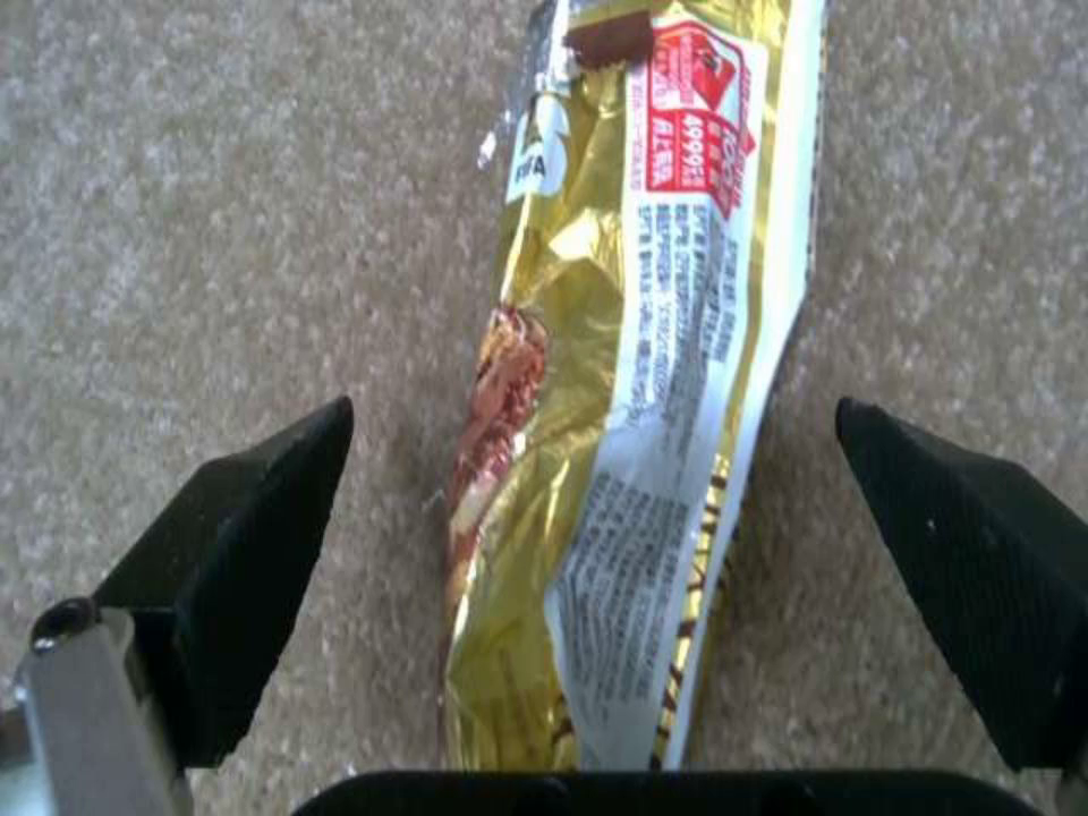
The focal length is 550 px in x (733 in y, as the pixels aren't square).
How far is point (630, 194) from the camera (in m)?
0.114
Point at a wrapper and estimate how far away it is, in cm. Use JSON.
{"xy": [635, 373], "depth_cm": 10.7}
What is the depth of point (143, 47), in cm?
16.2
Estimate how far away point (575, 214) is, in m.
0.115
